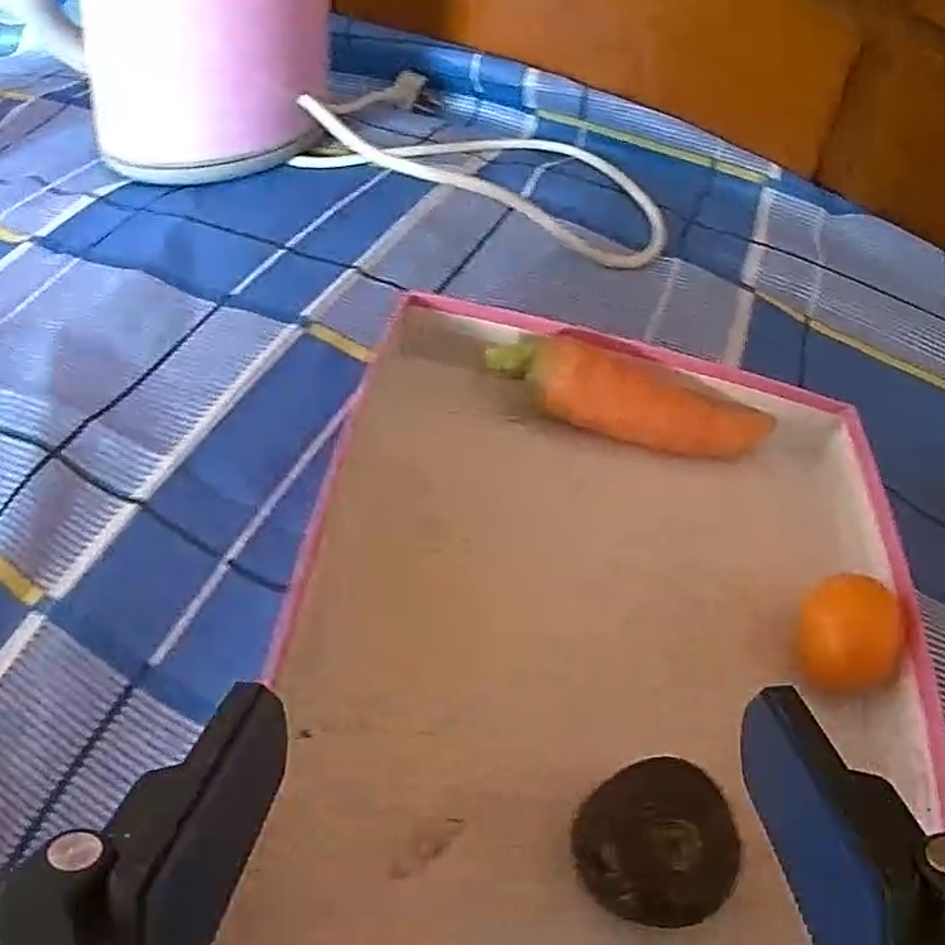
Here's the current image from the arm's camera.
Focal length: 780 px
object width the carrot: 3.0 cm
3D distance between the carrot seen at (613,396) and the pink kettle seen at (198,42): 28.2 cm
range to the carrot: 27.7 cm
